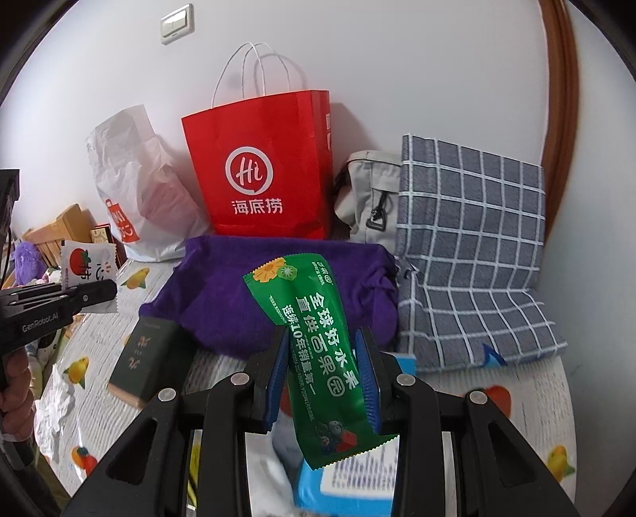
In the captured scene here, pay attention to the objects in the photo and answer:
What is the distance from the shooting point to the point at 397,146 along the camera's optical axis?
1.350ft

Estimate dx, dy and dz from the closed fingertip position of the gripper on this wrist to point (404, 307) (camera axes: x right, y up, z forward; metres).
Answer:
(0.100, -0.009, 0.162)

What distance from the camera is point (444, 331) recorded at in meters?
0.27

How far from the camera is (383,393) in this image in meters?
0.07

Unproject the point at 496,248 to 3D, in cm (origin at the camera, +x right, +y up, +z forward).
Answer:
(26.1, 3.3, 30.3)

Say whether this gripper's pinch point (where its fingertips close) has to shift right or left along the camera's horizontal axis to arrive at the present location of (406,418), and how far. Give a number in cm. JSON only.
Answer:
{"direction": "right", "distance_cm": 2.4}

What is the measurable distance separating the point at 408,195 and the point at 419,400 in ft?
0.92

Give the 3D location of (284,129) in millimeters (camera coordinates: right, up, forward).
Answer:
(-56, 203, 310)

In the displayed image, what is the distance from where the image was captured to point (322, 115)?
1.080ft

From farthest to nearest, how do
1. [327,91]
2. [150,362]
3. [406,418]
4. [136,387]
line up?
1. [327,91]
2. [150,362]
3. [136,387]
4. [406,418]

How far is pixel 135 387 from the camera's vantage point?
0.615ft

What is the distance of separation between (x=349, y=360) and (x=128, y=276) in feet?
1.78

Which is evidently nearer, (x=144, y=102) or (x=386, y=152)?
(x=386, y=152)

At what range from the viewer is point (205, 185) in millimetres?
389

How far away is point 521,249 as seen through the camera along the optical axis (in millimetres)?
294

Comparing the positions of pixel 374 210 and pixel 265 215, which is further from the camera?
pixel 265 215

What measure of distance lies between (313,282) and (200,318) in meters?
0.27

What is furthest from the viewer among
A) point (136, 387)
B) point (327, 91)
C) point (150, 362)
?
point (327, 91)

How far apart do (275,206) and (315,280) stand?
0.29 m

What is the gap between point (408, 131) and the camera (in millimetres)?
390

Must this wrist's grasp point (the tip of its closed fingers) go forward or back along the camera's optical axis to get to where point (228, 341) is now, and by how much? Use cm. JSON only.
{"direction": "forward", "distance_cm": 14.1}

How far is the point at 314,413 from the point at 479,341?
249 mm

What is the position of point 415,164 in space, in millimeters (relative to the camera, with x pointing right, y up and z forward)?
(121, 139, 285)

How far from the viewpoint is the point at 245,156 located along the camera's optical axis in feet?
1.12

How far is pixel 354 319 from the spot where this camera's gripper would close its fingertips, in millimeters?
196

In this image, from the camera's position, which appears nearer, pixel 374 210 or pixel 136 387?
pixel 136 387

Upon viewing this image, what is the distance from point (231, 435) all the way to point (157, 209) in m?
0.45
